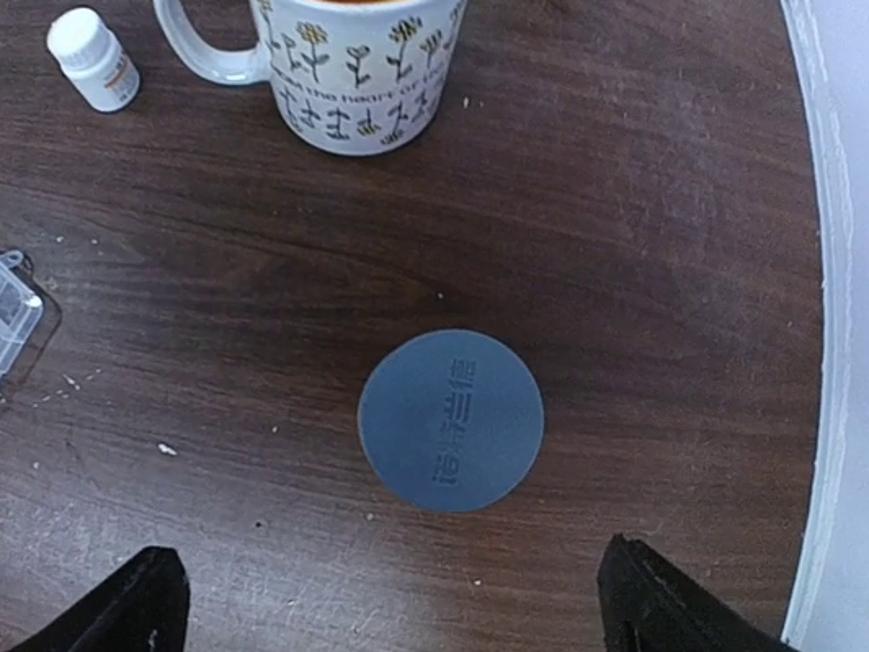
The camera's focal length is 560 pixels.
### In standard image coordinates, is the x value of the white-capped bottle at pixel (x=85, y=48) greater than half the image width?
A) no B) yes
A

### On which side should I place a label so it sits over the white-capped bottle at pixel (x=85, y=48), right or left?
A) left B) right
A

